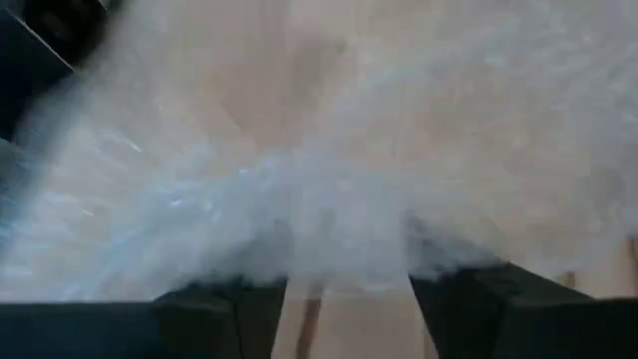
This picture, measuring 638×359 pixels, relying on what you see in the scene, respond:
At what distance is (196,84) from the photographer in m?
0.175

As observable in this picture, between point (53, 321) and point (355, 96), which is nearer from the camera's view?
point (53, 321)

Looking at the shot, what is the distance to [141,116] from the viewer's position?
0.166 m

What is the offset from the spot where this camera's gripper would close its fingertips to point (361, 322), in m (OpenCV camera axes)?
(0.007, 0.041, 0.027)

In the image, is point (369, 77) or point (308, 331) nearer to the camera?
point (308, 331)

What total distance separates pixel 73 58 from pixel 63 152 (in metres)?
0.047

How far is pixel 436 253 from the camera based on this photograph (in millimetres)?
81

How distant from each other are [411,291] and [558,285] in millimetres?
84

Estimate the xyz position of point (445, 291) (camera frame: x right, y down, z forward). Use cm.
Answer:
(3.0, 2.6, 7.6)

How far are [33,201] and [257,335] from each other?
5.71 inches

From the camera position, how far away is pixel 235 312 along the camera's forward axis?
0.055m

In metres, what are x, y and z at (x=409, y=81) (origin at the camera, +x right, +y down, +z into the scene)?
(0.051, -0.057, 0.184)

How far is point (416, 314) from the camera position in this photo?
0.138 meters

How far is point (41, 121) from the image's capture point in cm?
16.2

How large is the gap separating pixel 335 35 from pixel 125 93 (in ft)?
0.398

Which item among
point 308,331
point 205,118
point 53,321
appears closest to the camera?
point 53,321

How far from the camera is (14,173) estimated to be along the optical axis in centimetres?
15.2

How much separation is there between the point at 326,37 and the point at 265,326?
0.166m

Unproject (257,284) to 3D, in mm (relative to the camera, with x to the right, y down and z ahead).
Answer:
(-13, 22, 68)

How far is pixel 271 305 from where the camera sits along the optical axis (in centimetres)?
8.1

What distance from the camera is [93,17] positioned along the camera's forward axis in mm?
167

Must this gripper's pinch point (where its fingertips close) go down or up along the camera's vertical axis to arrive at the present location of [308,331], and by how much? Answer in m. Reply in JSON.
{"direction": "down", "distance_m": 0.044}

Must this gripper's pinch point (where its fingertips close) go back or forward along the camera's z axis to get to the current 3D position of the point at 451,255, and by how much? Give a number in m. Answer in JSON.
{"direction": "back", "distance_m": 0.032}

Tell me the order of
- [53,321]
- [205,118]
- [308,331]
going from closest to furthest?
1. [53,321]
2. [308,331]
3. [205,118]

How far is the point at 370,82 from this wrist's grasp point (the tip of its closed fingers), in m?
0.106

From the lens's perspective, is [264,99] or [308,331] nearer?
[308,331]

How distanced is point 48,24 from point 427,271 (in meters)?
0.187
